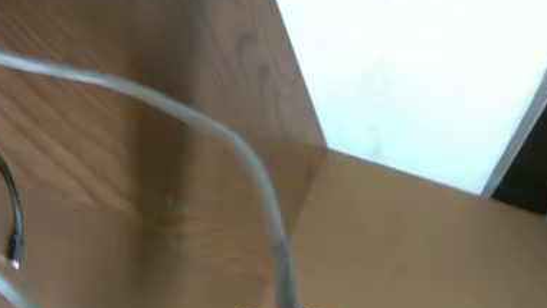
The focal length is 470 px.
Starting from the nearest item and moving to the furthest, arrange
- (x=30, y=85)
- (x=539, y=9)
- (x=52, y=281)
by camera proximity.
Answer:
(x=30, y=85), (x=52, y=281), (x=539, y=9)

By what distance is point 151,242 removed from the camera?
557mm

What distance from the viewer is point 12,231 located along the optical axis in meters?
0.371

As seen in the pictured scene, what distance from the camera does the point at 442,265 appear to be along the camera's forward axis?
0.959 m

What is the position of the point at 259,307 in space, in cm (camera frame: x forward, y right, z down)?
(102.6, -3.0, 34.0)

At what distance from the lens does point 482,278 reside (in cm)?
93.0

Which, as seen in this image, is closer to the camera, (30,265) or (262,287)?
(30,265)

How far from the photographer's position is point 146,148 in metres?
0.493

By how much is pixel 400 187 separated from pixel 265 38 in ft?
1.792

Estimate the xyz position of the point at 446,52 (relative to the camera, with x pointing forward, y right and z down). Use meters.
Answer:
(0.599, 0.223, -0.130)

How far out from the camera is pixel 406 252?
3.239 feet

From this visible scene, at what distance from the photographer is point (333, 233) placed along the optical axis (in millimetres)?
1041

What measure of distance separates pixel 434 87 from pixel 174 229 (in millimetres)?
418

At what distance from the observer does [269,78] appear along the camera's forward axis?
2.328 feet

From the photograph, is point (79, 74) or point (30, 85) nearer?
point (30, 85)

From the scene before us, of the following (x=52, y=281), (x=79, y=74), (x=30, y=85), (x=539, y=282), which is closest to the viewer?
(x=30, y=85)

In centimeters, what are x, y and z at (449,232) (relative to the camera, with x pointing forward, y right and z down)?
(98.2, 37.7, 16.7)

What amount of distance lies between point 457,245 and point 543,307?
195 millimetres

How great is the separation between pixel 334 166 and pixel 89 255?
72.0 centimetres

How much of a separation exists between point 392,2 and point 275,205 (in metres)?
0.463

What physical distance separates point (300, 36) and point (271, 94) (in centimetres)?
9.7

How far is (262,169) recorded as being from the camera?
796 millimetres

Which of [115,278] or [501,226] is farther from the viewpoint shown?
[501,226]
